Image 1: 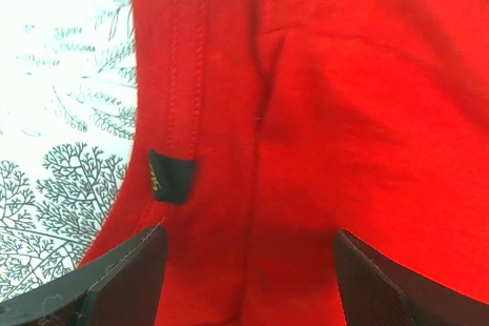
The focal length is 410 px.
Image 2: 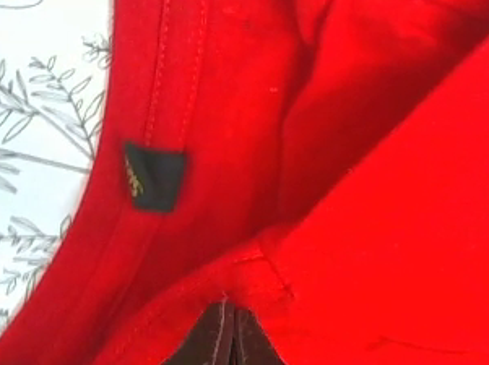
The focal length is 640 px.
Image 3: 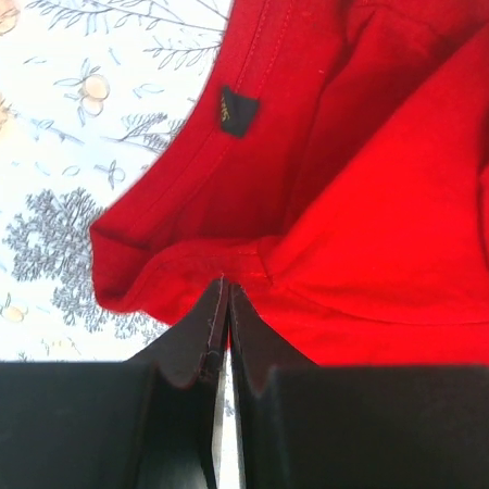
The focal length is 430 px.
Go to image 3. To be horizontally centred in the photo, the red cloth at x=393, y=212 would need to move left.
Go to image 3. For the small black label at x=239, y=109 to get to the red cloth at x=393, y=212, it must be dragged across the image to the right.
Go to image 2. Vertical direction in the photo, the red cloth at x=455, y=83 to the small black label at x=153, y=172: down.
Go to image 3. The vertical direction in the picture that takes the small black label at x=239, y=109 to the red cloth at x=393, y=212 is down.
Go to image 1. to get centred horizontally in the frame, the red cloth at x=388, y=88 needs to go left.
